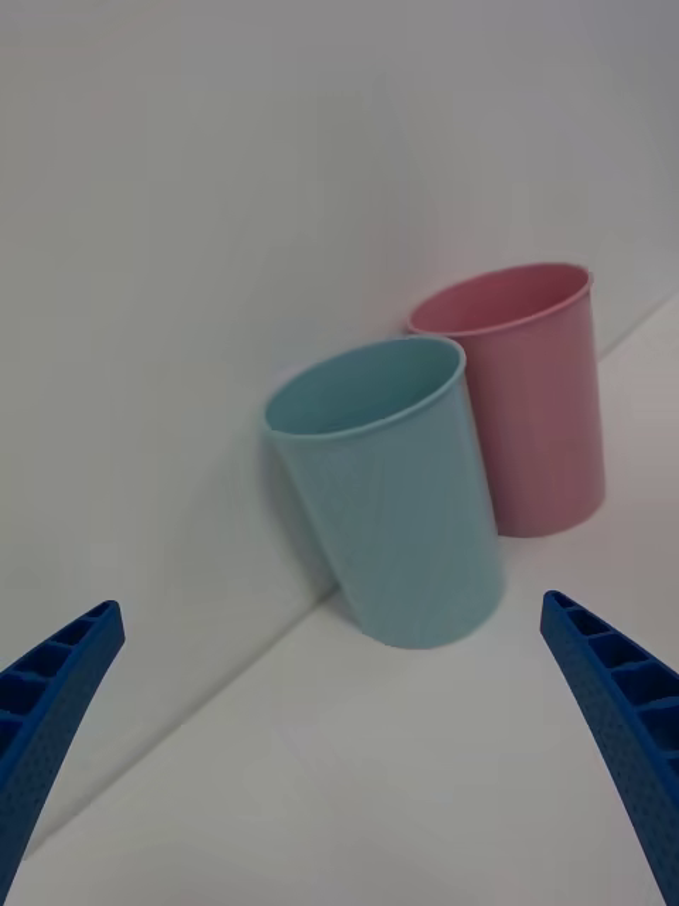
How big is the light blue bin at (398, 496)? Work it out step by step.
Actual span ≈ 26.7 cm
Opposite edges: (355, 349), (410, 649)
Span in the image = √((410 - 355)² + (649 - 349)²) = 305 px
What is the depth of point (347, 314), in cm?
50.7
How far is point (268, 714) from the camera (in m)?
0.47
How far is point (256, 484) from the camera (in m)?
0.49
